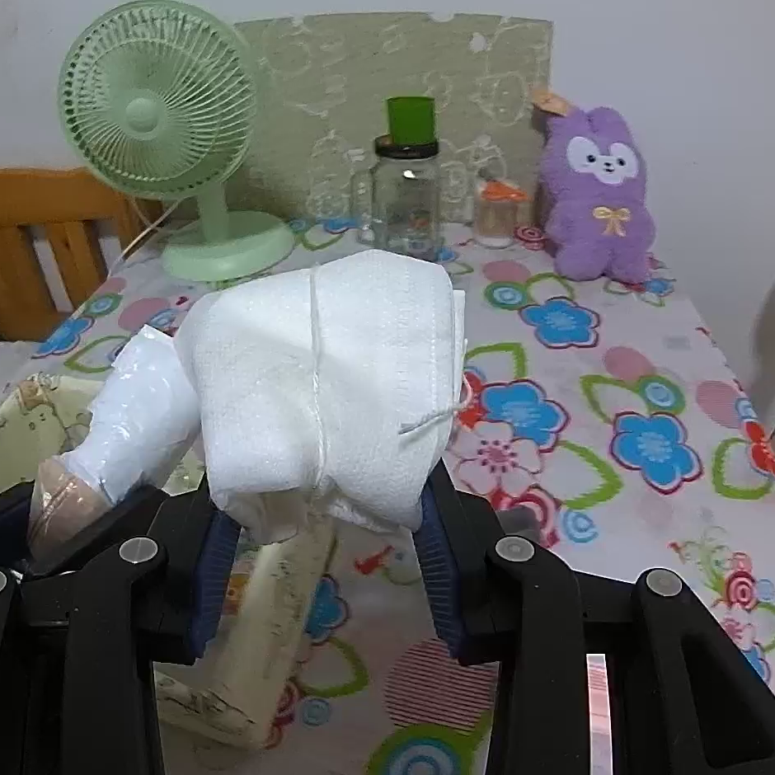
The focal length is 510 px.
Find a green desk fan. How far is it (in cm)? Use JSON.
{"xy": [157, 85], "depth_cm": 42.0}
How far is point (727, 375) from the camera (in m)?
0.370
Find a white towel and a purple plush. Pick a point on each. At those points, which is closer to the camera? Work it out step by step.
White towel: pixel (298, 428), depth ≈ 9.6 cm
Purple plush: pixel (592, 167), depth ≈ 50.4 cm
Comparison: 9.6 < 50.4
Closer to the camera: white towel
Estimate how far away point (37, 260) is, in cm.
85.4
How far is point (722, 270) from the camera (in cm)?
61.5
